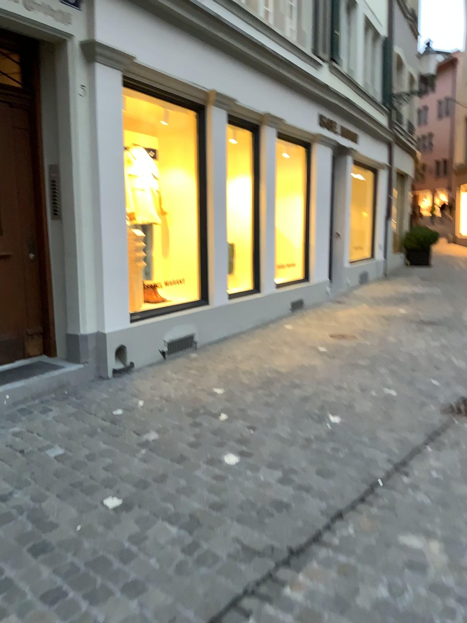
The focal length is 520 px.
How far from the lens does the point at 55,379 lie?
4102mm

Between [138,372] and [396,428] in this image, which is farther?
[138,372]

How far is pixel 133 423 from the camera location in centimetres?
347

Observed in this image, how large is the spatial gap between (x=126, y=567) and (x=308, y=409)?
6.54ft

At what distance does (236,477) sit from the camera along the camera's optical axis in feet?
9.10

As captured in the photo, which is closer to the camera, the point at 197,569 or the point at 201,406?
the point at 197,569

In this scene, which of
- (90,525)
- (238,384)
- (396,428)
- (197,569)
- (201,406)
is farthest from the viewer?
(238,384)

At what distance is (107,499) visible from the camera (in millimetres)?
2549

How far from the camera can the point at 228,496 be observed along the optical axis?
258cm

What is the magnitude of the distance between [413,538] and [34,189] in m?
3.87

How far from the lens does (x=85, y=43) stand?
410 centimetres

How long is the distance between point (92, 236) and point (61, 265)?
407 millimetres

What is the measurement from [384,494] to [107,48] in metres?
3.87

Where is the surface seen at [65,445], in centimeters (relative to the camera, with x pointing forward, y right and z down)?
(314, -102, 86)

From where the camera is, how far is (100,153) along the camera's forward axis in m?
4.25

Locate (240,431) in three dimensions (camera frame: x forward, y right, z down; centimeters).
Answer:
(338, 5, 82)

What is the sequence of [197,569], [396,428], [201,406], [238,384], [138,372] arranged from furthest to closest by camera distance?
[138,372] > [238,384] > [201,406] > [396,428] > [197,569]

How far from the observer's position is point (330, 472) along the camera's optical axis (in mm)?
2842

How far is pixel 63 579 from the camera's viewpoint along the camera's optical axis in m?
1.99

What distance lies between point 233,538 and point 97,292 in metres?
2.68

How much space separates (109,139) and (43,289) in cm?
142

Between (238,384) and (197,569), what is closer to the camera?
(197,569)

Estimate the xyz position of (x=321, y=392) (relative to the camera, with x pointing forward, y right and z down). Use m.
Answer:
(4.13, 0.71, 0.70)
